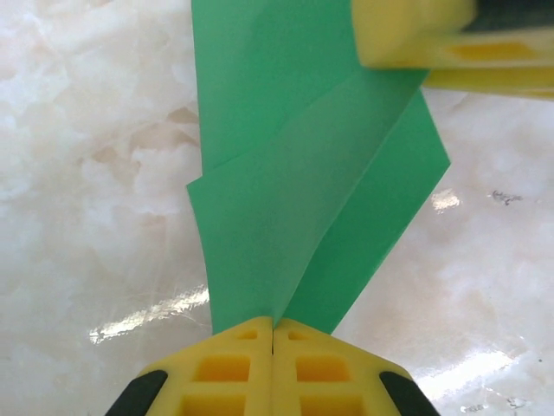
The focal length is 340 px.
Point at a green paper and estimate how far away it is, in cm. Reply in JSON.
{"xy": [300, 143], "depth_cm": 13.9}
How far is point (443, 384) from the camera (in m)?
0.131
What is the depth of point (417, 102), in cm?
14.9
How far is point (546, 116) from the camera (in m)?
0.151
